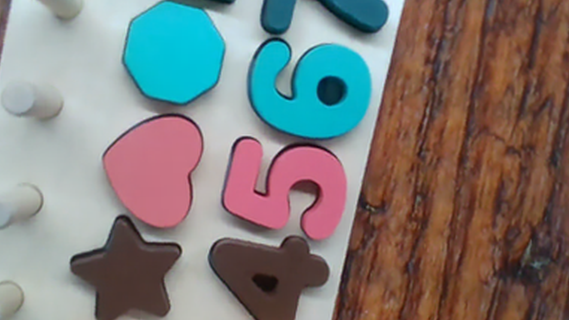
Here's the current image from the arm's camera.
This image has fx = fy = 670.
Query: Estimate the distance from the camera to the spot at (330,3).
Result: 0.255 m
Query: How far away does the spot at (524,97) sit from the point where this was shot?
Result: 0.284 m
Query: I want to know how far the spot at (530,157) is from the camera.
Result: 0.286 m
Query: Tell me the distance from the camera to the spot at (547,114).
Result: 0.286 m
Query: Work out how far the spot at (256,204) is from the camera's viewpoint.
Result: 0.255 m
Query: Tell me if the spot at (342,90) is beyond 0.33 m from the camera. Write 1 for yes and 0 for no.
Result: 0
Query: Does the spot at (148,135) fall at a range of less than 0.1 m from the camera? Write 1 for yes and 0 for no.
Result: 0
